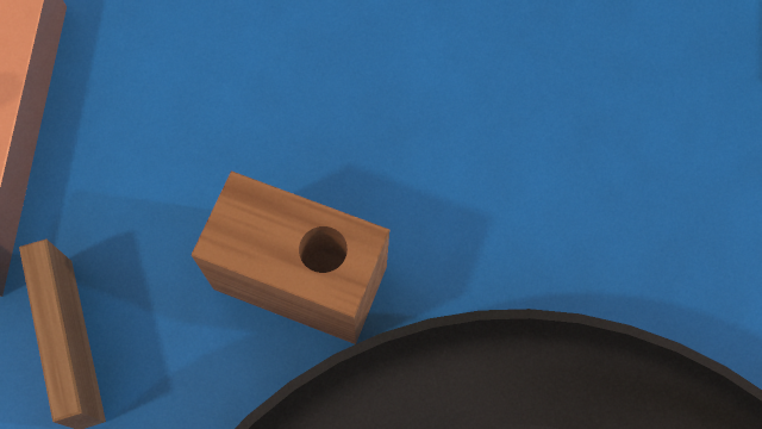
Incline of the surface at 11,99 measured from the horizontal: 0°
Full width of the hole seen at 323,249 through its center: 1.7 cm
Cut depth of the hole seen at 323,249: 2.8 cm
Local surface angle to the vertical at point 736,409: 38°
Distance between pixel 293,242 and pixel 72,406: 9.4 cm
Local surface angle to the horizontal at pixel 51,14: 90°
